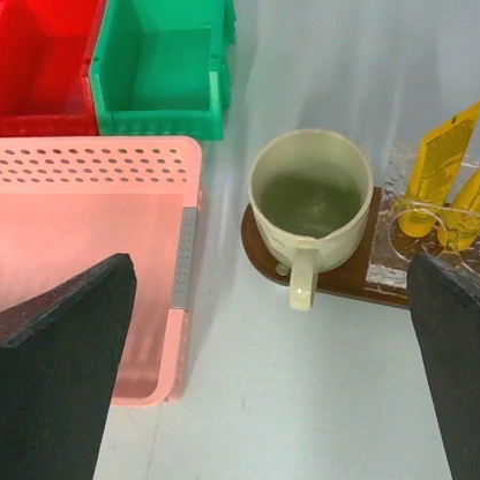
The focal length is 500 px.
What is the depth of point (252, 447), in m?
0.376
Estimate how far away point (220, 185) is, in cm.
48.0
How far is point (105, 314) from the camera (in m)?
0.122
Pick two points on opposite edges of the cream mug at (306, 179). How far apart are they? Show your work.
Real size ~ 10.2 cm
Opposite edges: (287, 134), (342, 262)
Apparent size = sqrt((342 - 287)**2 + (262 - 134)**2) = 139 px
